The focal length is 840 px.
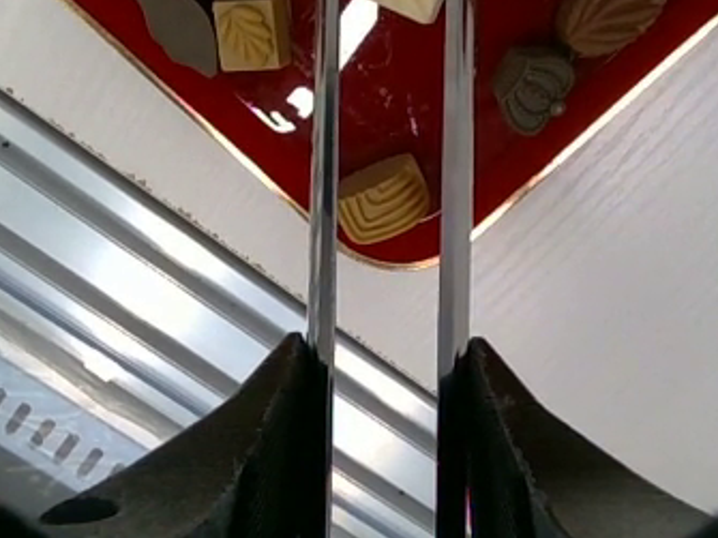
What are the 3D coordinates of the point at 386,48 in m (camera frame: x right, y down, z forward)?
(0.009, -0.068, 0.258)

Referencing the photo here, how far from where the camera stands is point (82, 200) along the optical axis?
295mm

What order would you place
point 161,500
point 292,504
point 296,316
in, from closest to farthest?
point 161,500 < point 292,504 < point 296,316

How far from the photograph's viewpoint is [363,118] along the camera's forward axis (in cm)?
26.9

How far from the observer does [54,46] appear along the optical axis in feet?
0.89

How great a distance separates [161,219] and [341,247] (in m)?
0.07

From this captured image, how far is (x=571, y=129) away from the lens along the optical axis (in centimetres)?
24.7

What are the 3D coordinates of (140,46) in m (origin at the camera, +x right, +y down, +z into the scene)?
(-0.065, -0.066, 0.251)

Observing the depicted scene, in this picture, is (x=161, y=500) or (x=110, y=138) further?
(x=110, y=138)

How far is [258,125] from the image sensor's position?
266mm

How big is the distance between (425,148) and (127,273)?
0.385ft

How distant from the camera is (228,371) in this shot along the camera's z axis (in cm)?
32.1

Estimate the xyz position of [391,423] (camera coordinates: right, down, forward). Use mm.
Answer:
(13, 59, 324)

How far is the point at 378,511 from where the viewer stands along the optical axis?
34.3 cm

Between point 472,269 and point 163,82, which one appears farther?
point 472,269

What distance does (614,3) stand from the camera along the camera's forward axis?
231 mm

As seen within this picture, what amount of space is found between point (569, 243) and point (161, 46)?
0.15 meters

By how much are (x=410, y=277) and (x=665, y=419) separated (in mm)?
112

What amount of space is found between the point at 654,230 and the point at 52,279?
0.21m

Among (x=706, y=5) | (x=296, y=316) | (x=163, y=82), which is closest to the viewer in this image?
(x=706, y=5)

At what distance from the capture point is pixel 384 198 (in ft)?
0.83

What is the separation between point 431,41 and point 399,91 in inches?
0.73

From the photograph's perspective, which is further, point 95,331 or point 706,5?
point 95,331
